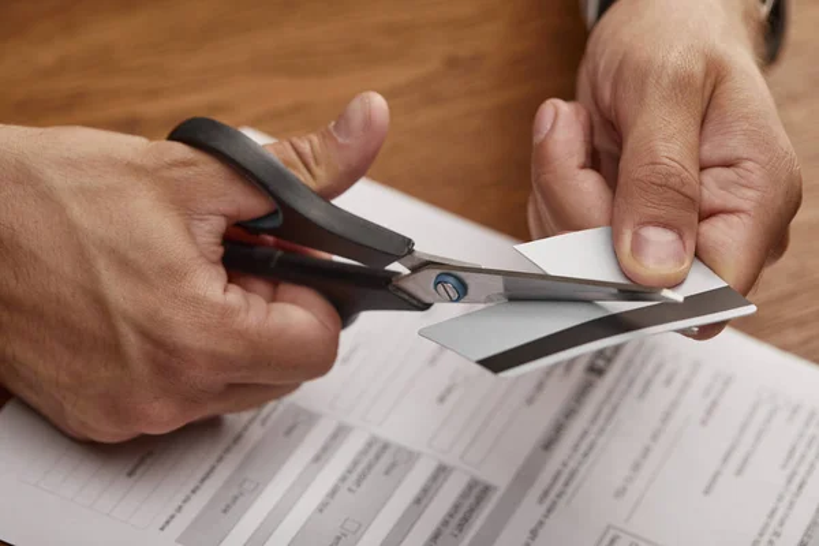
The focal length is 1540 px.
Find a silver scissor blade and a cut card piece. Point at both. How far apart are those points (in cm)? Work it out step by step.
Silver scissor blade: pixel (516, 285), depth ~ 45.4 cm
Cut card piece: pixel (579, 321), depth ~ 44.4 cm
Difference across the image ~ 2.0 cm
Depth difference = 45.4 - 44.4 = 1.0 cm
Total distance = sqrt(difference across the image**2 + depth difference**2) = sqrt(2.0**2 + 1.0**2) = 2.2 cm
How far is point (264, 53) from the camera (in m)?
0.642
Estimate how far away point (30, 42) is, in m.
0.644
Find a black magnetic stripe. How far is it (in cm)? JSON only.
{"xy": [614, 328], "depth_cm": 43.9}
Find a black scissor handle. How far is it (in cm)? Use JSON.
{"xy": [294, 199], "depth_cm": 49.1}
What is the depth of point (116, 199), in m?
0.499
